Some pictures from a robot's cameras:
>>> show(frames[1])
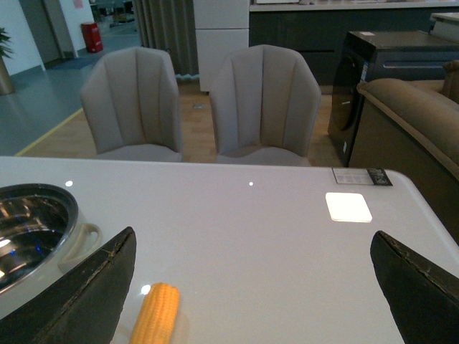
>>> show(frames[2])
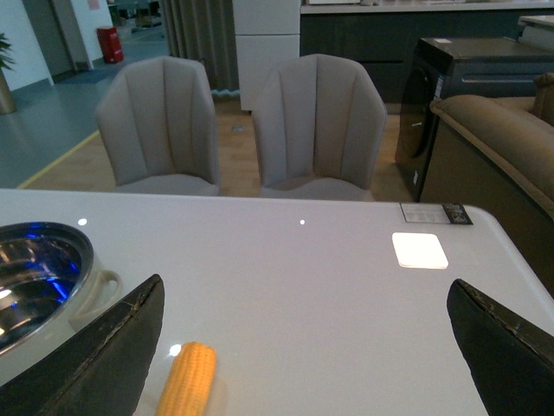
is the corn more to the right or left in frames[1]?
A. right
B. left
B
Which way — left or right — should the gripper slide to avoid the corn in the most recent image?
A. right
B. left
A
